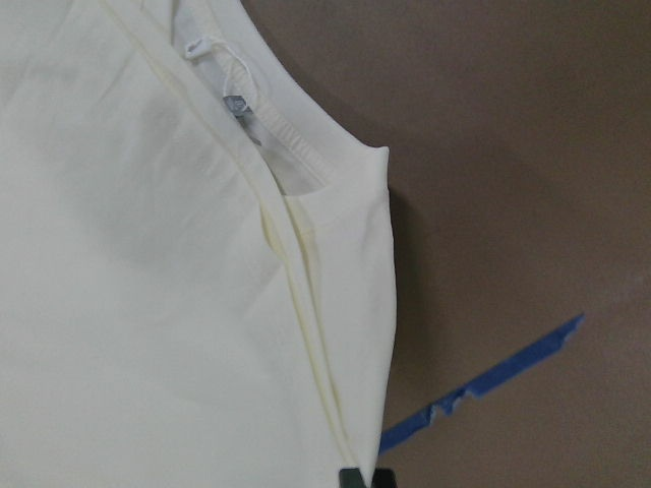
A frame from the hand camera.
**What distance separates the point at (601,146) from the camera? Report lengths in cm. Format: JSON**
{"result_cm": 22.6}

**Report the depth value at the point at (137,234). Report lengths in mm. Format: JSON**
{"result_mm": 276}

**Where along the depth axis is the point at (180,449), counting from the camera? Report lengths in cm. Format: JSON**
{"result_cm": 27.5}

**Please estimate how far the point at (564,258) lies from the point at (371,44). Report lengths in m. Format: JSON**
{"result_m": 0.147}

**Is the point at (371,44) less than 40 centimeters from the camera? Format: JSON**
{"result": true}

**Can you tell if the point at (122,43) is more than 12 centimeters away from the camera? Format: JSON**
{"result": true}

